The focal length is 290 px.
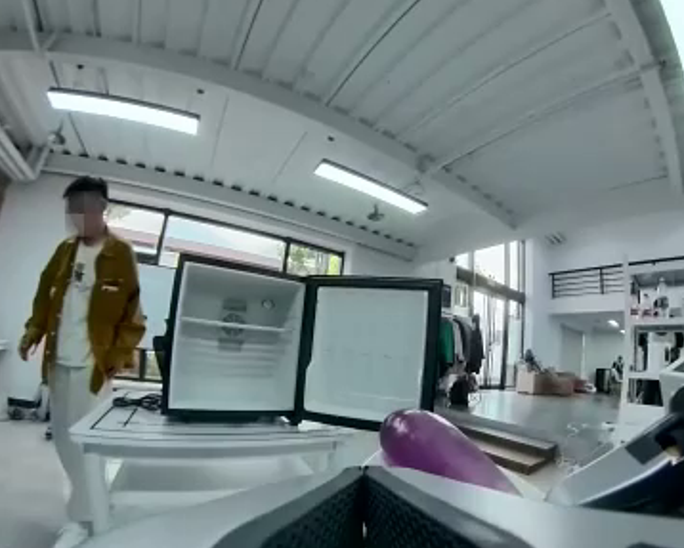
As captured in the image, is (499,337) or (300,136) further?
(499,337)

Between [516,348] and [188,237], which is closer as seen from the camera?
[188,237]

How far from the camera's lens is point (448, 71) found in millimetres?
1772

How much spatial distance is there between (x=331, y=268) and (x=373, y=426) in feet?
12.442

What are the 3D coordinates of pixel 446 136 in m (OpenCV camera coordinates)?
(0.892, -1.237, 2.412)

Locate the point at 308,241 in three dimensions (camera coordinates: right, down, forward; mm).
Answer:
(-494, -487, 4321)

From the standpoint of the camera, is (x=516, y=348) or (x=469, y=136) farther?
(x=516, y=348)

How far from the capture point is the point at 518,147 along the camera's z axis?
7.595ft

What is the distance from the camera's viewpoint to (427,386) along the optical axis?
72.7 cm

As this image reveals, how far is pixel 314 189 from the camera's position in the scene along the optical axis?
11.537 ft

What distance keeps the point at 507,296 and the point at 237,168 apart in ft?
14.074

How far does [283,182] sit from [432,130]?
5.835ft

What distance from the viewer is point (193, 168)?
3211 mm

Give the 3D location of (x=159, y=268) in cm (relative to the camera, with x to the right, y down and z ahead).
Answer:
(-215.2, -12.9, 316.1)

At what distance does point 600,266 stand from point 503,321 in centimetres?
173.1

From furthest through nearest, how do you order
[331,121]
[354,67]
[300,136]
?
[300,136], [331,121], [354,67]

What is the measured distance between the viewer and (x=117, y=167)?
300.4 centimetres

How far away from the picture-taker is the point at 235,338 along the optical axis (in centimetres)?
101.1

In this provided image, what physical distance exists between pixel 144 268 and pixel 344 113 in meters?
2.723

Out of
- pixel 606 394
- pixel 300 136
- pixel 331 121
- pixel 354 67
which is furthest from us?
pixel 606 394

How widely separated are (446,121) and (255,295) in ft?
7.016

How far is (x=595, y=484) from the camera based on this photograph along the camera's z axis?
3.99 inches

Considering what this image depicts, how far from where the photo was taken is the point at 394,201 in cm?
286.0
